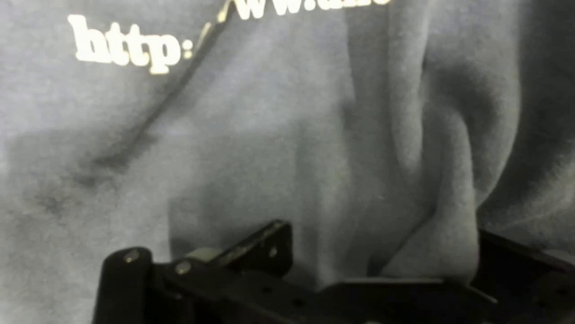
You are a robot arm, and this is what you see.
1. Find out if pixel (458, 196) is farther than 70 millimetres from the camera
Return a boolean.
True
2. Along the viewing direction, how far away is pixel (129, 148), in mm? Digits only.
130
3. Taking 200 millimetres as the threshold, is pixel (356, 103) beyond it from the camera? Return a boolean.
False
